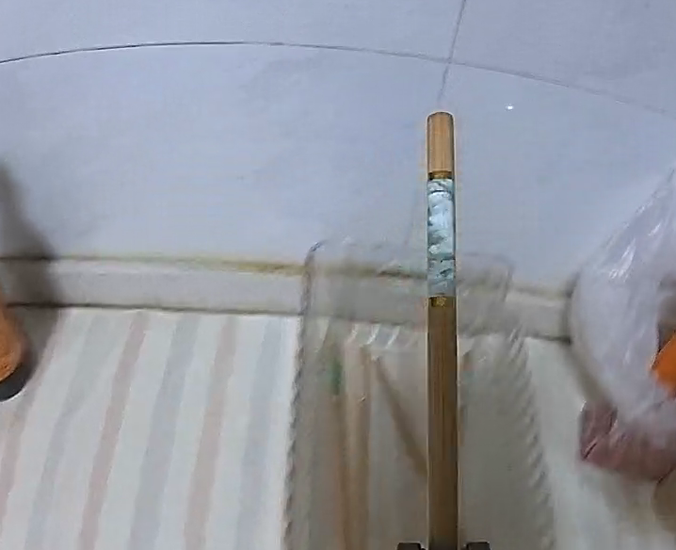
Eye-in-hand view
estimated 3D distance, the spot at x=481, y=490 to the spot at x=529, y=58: 28.8 centimeters
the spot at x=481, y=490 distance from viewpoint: 37.2 centimeters
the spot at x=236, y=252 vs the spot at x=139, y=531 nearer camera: the spot at x=139, y=531
